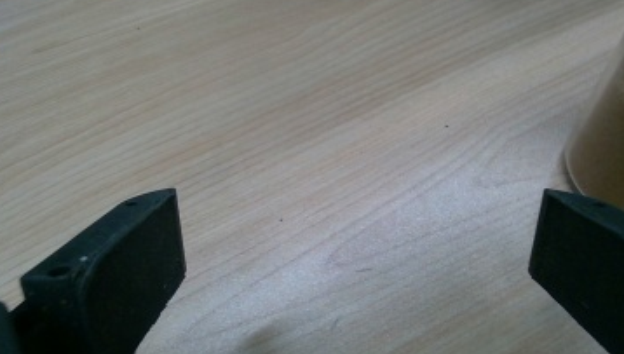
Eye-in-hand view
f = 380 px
The spot at (241, 122) has a depth from the camera of 9 inches.
Seen from the camera, the spot at (237, 241) lies at a depth of 7 inches.
The spot at (290, 63) has a depth from the camera of 10 inches.
The camera is separated from the spot at (532, 82) by 9 inches.
Given the spot at (323, 337) and the spot at (58, 197), the farther one from the lens is the spot at (58, 197).
From the viewpoint of this photo, the spot at (509, 49) is 9 inches away.
The spot at (532, 82) and the spot at (323, 337) are 7 inches apart.
